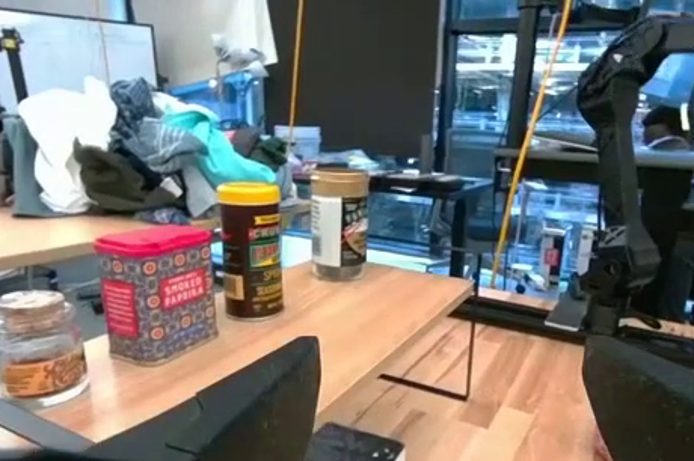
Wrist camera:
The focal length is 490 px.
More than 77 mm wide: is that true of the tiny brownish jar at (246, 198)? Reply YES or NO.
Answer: NO.
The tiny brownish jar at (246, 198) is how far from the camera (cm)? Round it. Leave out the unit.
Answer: 36
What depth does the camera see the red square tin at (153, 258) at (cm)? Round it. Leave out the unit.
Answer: 29
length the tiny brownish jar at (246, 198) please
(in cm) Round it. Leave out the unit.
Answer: 11
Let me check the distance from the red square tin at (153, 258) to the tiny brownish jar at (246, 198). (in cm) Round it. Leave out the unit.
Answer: 9
